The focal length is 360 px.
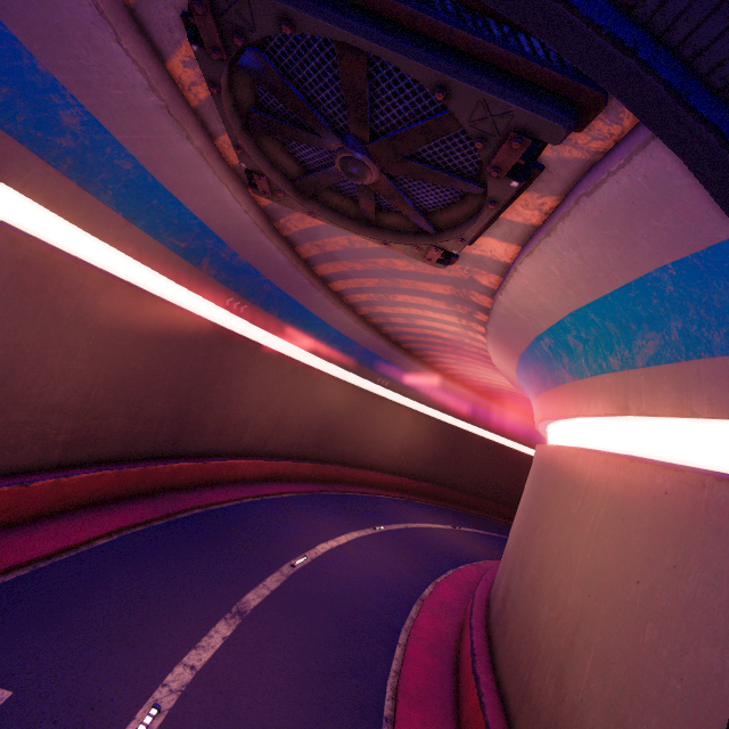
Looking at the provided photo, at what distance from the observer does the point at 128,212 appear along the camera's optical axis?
33.4 feet

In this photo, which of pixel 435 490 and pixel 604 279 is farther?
pixel 435 490

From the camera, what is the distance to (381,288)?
17000 millimetres

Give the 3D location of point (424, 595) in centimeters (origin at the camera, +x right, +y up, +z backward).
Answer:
(258, -997, -1575)

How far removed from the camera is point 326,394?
26391mm

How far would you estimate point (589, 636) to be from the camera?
6586 mm

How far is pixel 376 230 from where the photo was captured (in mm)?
9469

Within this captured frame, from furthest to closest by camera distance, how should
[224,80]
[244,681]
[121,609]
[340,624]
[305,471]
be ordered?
[305,471] > [340,624] > [121,609] > [244,681] > [224,80]

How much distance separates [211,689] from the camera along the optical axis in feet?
25.6

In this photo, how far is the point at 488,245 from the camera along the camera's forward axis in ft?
31.1

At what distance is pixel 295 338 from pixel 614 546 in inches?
700

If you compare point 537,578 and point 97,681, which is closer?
point 97,681

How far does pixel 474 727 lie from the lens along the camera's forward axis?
829 centimetres

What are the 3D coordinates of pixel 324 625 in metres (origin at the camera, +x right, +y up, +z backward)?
(-1.25, -8.07, -11.26)

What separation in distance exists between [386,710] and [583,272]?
36.4 feet

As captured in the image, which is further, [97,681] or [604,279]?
[97,681]

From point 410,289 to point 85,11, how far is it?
12.2 metres

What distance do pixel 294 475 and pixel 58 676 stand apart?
18031 mm

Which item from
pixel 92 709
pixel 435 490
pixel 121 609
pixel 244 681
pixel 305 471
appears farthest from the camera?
pixel 435 490

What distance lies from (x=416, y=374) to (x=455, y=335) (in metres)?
11.1

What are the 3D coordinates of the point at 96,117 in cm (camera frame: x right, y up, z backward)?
(-556, 511, -755)

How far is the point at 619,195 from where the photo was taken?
518 cm

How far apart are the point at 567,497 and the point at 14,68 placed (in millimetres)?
14243
